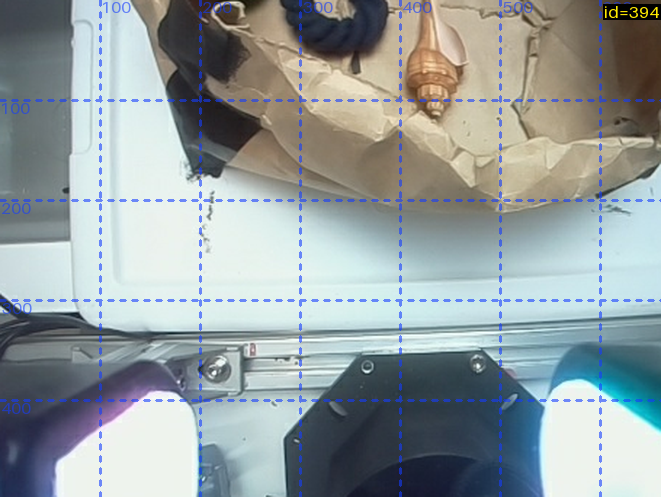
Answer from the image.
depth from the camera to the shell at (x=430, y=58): 24.4 centimeters
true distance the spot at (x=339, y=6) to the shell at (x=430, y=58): 6.5 centimeters
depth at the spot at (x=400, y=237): 27.4 centimeters
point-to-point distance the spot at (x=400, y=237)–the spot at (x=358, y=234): 2.4 centimeters
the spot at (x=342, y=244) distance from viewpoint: 27.6 centimeters
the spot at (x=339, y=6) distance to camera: 26.6 centimeters
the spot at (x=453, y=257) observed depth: 27.1 centimeters
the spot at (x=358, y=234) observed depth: 27.6 centimeters
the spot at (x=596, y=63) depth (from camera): 25.1 centimeters
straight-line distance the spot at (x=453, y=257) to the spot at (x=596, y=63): 13.6 centimeters
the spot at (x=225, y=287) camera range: 28.2 centimeters
